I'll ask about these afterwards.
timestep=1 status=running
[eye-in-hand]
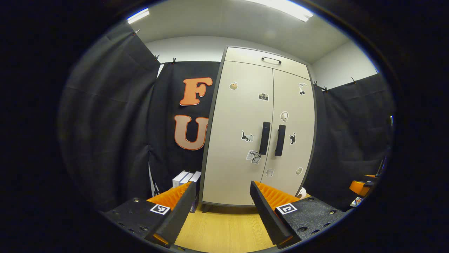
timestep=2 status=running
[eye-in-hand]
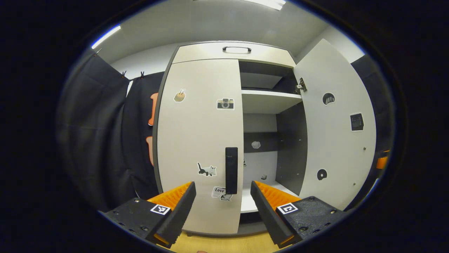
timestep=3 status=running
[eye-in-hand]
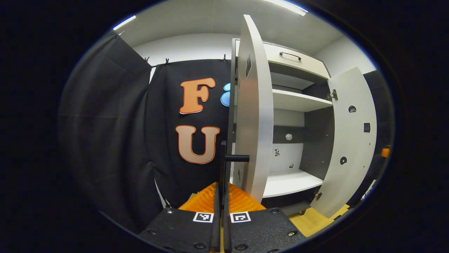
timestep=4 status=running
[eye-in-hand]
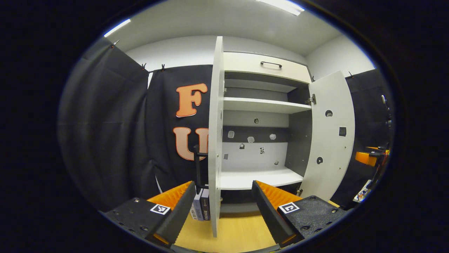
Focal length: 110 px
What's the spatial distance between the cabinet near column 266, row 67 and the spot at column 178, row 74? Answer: 0.603 m
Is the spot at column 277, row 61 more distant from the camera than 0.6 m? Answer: nope
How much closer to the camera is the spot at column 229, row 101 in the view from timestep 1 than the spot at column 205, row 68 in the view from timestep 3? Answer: 0.129 m
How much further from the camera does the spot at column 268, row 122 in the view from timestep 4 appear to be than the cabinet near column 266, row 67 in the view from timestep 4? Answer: 0.223 m
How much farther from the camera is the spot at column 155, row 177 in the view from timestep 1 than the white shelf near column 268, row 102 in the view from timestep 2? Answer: 0.512 m
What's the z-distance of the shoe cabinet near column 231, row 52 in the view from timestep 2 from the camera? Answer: 0.351 m
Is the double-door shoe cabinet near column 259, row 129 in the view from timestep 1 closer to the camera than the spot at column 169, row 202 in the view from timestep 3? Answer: yep
